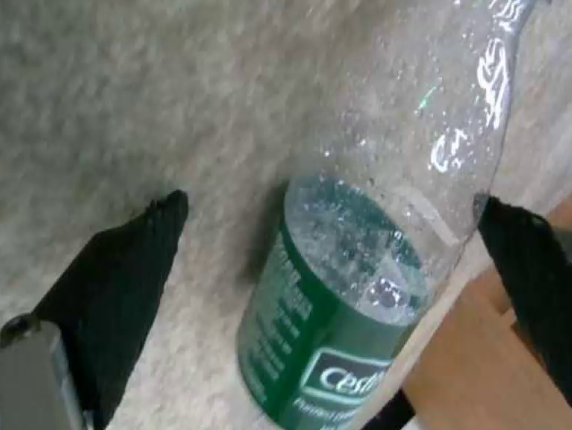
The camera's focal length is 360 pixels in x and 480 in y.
[request] does the spot at pixel <351, 367> sit closer to the lens than the spot at pixel <244, 337> does
Answer yes or no.
[reply] yes
[request] Is the spot at pixel <20, 27> more in the foreground than the spot at pixel <313, 239>? Answer yes or no.
[reply] yes
[request] Estimate the distance that separates the spot at pixel <351, 367> and the spot at pixel <244, 337>. Answer in inches. Round it.
[reply] 2
